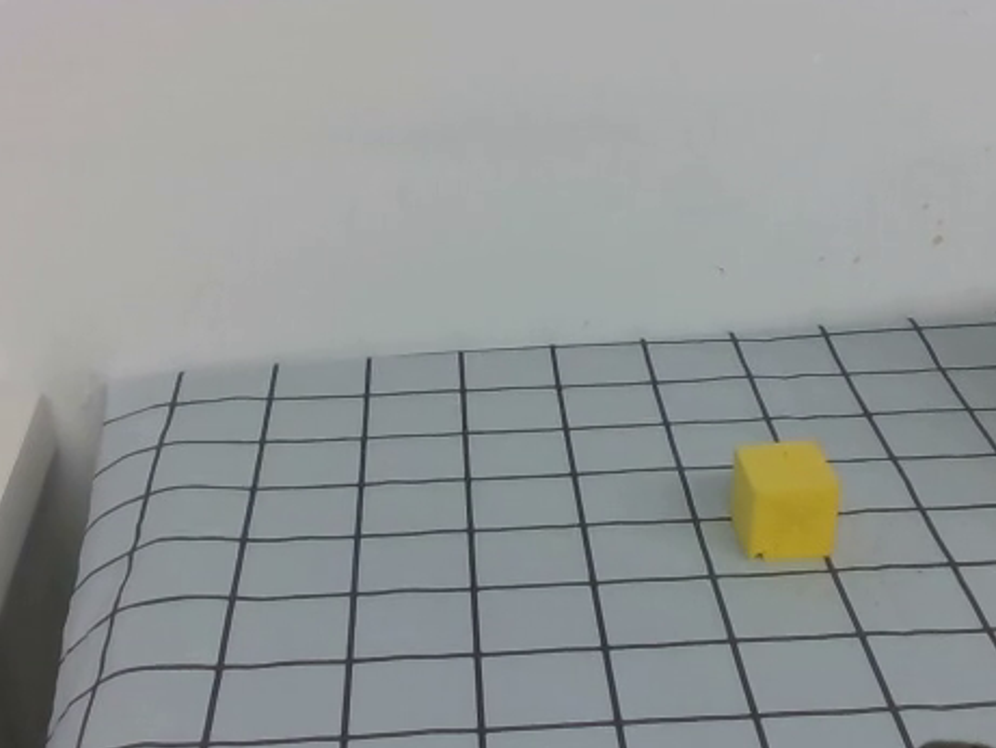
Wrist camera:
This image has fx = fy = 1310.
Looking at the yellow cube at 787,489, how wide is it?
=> 4.1 cm
